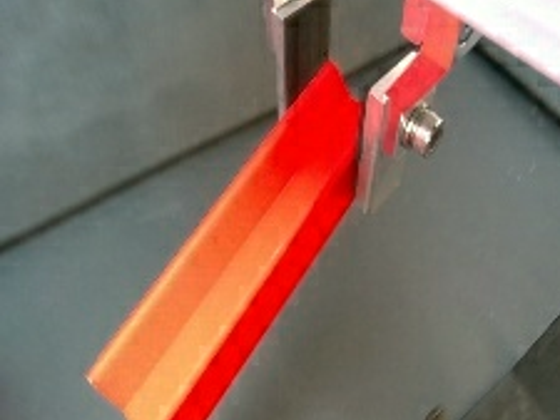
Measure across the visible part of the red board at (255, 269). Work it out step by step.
Actual size ≈ 3.6 cm
Edges: (198, 230), (291, 293)
Apparent size = √((291 - 198)² + (293 - 230)²) = 112 px
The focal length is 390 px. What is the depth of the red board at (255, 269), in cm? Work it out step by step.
Depth = focal length · actual size / apparent size = 390 · 3.6 / 112 = 12.5 cm
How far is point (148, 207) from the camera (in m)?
0.27
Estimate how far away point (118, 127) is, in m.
0.26
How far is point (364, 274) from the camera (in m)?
0.24
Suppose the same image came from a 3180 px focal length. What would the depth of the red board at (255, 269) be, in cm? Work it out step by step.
Depth = focal length · actual size / apparent size = 3180 · 3.6 / 112 = 102.2 cm
